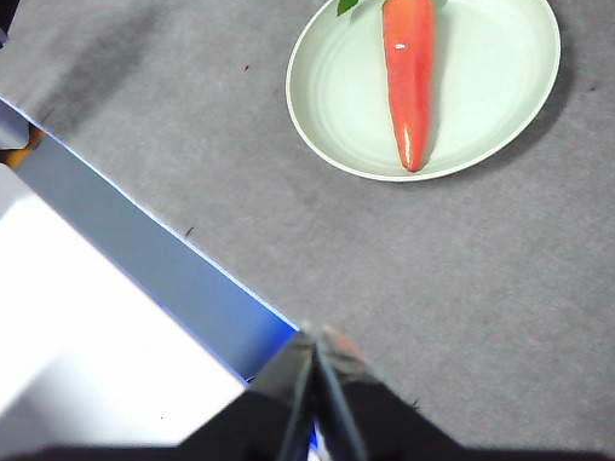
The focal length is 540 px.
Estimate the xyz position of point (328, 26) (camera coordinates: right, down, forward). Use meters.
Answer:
(0.017, -0.167, 0.449)

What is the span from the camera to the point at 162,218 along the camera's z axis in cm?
44.6

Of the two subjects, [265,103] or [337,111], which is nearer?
[337,111]

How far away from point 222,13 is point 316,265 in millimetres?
275

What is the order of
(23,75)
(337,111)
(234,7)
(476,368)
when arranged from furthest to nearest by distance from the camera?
(23,75)
(234,7)
(337,111)
(476,368)

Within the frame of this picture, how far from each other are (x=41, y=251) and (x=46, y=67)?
18.9cm

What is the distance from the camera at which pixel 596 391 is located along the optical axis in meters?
0.306

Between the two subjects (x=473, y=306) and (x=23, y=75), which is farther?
(x=23, y=75)

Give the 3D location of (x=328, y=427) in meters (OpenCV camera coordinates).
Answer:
(0.004, 0.038, 0.105)

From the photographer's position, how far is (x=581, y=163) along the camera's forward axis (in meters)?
0.358

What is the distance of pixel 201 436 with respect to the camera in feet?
0.266

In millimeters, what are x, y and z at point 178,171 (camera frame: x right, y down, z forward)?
(-108, -50, 460)

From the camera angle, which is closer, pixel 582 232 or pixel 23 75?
pixel 582 232

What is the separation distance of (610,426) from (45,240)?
1.625 feet

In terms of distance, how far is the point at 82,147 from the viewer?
0.504 metres

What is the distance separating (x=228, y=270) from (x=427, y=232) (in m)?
0.150

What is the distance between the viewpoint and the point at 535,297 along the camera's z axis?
33.6 centimetres

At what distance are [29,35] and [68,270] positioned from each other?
269 millimetres

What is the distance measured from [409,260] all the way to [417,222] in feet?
0.094

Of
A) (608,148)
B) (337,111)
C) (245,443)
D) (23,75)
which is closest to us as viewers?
(245,443)

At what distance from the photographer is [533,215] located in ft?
1.164

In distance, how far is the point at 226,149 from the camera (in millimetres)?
454

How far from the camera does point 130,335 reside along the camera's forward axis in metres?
0.460
